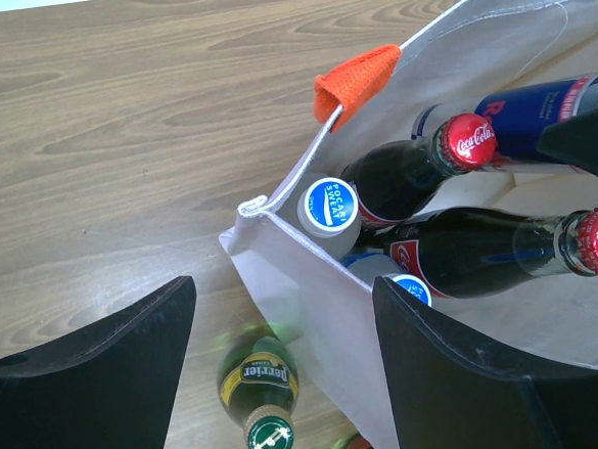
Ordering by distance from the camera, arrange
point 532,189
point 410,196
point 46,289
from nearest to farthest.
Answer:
point 410,196
point 46,289
point 532,189

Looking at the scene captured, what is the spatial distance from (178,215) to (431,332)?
1.145 ft

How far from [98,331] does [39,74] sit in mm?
410

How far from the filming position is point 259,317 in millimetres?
404

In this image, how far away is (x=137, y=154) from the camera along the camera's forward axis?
1.321 ft

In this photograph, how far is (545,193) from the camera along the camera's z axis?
39.8 centimetres

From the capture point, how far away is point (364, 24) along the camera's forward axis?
46.0 centimetres

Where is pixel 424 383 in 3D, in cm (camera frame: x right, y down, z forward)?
(2.9, 3.6, 8.9)

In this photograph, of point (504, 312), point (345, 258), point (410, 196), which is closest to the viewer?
point (410, 196)

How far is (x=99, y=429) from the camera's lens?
0.079 meters

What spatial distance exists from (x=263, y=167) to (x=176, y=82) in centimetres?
12.5

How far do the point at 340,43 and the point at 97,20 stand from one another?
0.842 feet

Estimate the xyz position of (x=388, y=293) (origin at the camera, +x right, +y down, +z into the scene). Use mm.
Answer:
(29, 22, 127)

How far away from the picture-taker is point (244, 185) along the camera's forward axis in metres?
0.417

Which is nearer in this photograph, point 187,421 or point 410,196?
point 410,196

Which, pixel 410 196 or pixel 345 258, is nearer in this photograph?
pixel 410 196

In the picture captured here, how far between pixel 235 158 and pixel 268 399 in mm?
249

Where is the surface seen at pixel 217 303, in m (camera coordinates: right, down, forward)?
(-0.082, 0.079, 0.399)

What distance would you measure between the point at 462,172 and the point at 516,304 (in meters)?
0.166

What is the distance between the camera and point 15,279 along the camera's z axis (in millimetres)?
372

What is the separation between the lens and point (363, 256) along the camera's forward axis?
0.868 feet

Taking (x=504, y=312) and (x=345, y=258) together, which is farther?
(x=504, y=312)

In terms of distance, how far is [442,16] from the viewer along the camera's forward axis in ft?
0.595
